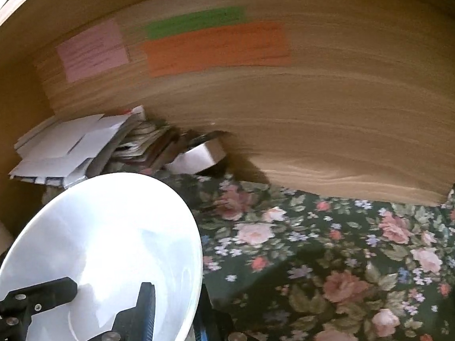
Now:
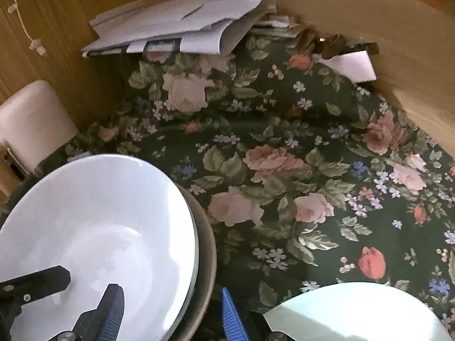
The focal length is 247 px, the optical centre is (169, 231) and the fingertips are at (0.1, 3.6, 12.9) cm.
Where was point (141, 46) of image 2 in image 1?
[43, 180]
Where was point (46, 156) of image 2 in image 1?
out of view
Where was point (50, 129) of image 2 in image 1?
out of view
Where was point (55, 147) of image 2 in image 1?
[0, 252]
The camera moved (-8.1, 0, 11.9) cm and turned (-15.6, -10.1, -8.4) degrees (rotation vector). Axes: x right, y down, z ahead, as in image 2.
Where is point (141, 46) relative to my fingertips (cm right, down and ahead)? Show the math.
Same point in image 1: (43, 180)
Lens distortion: too large to triangulate
Depth by eye ≈ 19.6 cm
Right of the camera ≈ -2.9 cm
Down from the camera ≈ -18.7 cm
From the fingertips = (right, down, depth) - fingertips = (-2.9, -18.7, 19.6) - (0.1, 3.6, 12.9) = (-3.0, -22.3, 6.7) cm
Between the fingers? no
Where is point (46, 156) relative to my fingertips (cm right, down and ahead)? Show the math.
Same point in image 1: out of view, so can't triangulate
Depth by eye ≈ 24.0 cm
Right of the camera ≈ -13.7 cm
Down from the camera ≈ -8.3 cm
From the fingertips = (right, down, depth) - fingertips = (-13.7, -8.3, 24.0) - (0.1, 3.6, 12.9) = (-13.8, -11.9, 11.1) cm
Between the fingers? no
